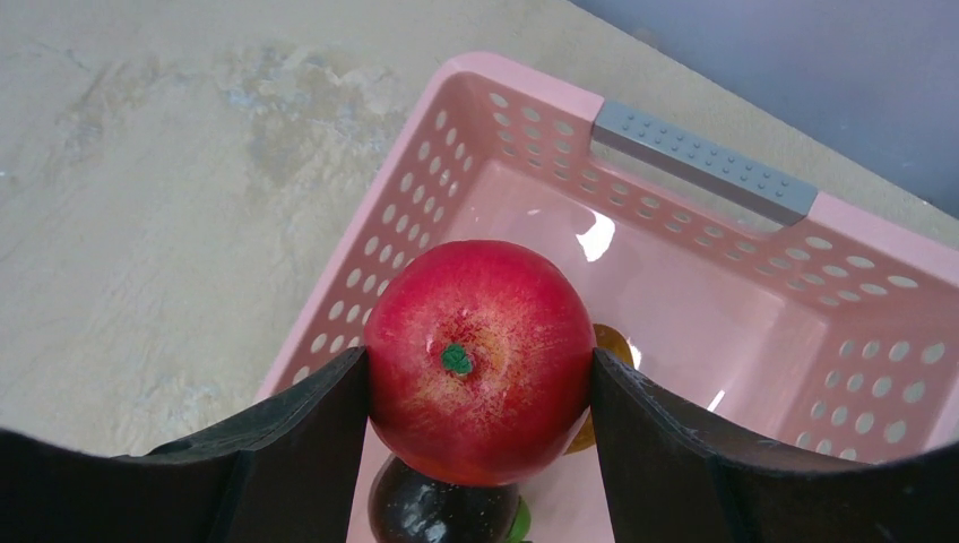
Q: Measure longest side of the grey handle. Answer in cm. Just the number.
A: 7.8
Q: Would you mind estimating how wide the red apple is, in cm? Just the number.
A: 5.6
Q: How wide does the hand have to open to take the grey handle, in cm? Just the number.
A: 1.5
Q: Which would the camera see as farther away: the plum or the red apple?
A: plum
